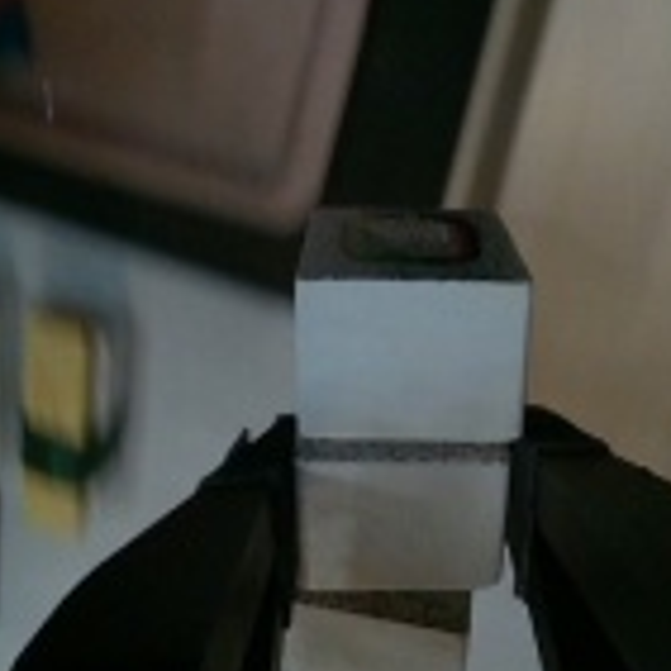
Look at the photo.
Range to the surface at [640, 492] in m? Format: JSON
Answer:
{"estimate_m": 0.100}
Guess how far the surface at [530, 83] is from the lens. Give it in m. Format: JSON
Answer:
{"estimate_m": 0.275}
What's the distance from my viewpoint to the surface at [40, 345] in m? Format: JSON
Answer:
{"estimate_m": 0.306}
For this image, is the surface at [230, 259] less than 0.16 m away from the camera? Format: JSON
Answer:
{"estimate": false}
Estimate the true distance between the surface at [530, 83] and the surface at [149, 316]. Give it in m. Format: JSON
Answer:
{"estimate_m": 0.177}
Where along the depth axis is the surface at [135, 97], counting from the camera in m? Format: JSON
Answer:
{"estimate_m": 0.302}
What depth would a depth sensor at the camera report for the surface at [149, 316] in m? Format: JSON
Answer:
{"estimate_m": 0.335}
